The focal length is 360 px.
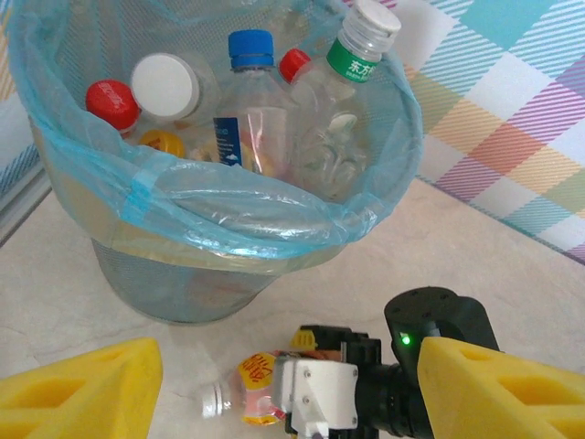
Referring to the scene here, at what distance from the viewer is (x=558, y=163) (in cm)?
63.2

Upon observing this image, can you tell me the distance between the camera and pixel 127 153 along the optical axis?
0.155 metres

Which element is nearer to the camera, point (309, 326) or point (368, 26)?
point (368, 26)

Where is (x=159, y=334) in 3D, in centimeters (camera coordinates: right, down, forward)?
(-14.0, 12.5, 39.2)

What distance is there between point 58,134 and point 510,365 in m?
0.180

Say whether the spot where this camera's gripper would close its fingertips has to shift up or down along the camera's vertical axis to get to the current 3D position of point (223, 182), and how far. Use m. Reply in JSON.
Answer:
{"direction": "up", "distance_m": 0.053}

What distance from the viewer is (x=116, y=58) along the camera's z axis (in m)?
0.289

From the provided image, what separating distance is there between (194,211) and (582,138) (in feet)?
2.272

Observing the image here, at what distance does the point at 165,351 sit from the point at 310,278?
0.684ft

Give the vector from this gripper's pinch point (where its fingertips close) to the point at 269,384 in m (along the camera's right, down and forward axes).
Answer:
(-0.018, 0.123, 0.252)

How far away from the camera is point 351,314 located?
0.495m

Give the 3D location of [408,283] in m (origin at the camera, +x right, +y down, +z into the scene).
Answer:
(0.189, 0.097, 0.560)

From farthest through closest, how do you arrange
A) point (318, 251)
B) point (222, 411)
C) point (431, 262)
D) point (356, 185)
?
point (431, 262) > point (222, 411) > point (356, 185) > point (318, 251)

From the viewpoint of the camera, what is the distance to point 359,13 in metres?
0.252

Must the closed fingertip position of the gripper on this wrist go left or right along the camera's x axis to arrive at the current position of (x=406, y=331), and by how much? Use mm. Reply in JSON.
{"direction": "right", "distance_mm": 87}

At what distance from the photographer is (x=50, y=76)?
0.161 metres

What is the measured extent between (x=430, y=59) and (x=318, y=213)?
491 mm

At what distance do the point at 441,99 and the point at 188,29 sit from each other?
0.446 metres

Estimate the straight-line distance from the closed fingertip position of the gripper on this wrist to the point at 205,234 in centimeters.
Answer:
8.8

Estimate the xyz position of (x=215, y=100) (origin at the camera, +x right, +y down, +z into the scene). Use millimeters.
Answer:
(-55, -91, 271)

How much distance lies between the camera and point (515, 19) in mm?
485

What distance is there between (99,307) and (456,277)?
1.764ft

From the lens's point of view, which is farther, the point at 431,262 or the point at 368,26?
the point at 431,262

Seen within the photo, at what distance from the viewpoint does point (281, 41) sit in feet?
1.127

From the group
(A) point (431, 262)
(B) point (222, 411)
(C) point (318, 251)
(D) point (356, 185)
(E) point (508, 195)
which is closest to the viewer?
(C) point (318, 251)

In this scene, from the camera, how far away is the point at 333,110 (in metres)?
0.295
